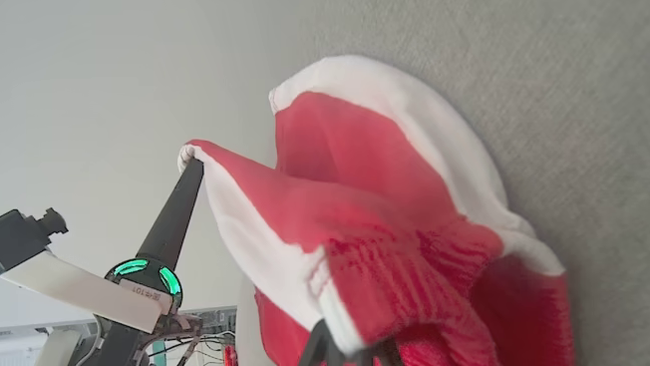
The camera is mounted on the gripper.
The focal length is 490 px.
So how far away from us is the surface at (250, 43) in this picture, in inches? 29.4 in
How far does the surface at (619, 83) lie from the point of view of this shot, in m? 0.120 m
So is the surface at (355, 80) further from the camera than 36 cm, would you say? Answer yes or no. no
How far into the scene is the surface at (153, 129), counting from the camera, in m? 0.848 m
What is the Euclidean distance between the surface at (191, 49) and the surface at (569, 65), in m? 0.674 m
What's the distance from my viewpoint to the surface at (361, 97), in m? 0.196 m
